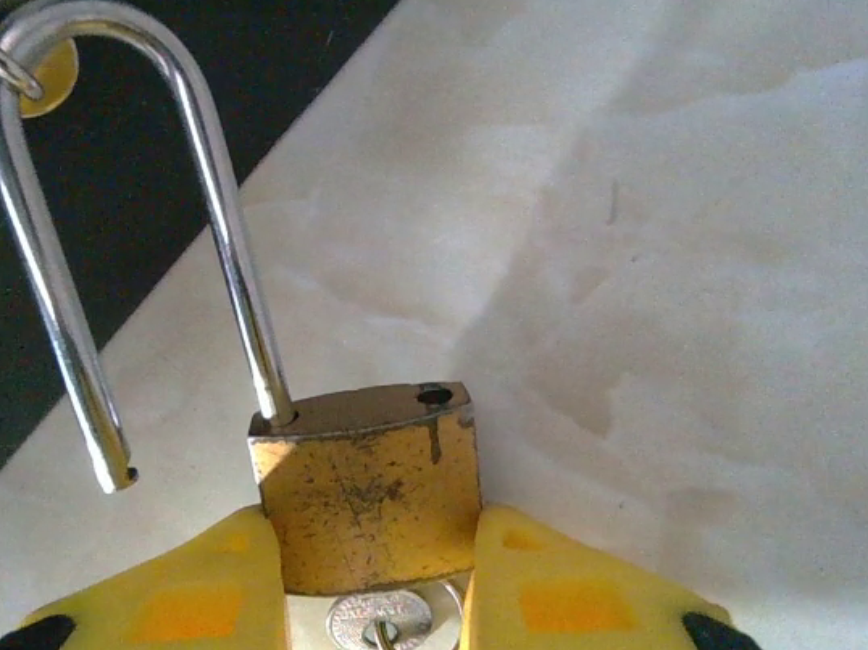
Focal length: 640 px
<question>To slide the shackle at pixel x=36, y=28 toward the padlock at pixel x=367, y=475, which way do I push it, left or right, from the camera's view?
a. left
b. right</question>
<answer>b. right</answer>
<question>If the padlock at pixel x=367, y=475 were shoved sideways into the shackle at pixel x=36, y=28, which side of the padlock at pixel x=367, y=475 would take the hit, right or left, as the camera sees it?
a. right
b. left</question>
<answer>b. left</answer>
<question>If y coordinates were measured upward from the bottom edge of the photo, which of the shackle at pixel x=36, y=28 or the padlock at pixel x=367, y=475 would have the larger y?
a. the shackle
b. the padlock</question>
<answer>a. the shackle</answer>
